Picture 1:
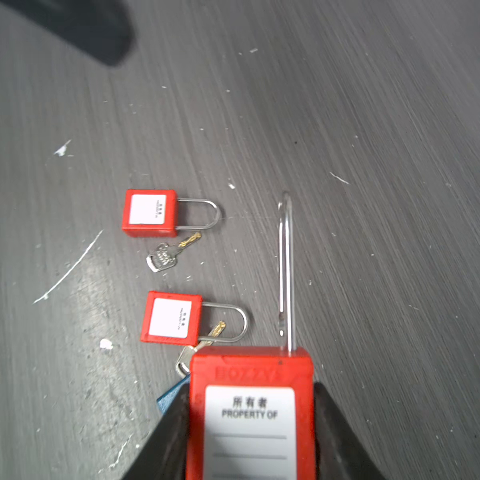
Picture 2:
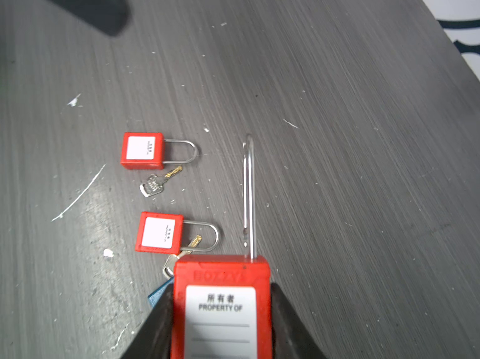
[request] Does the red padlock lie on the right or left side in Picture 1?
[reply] left
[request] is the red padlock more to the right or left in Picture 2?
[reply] left
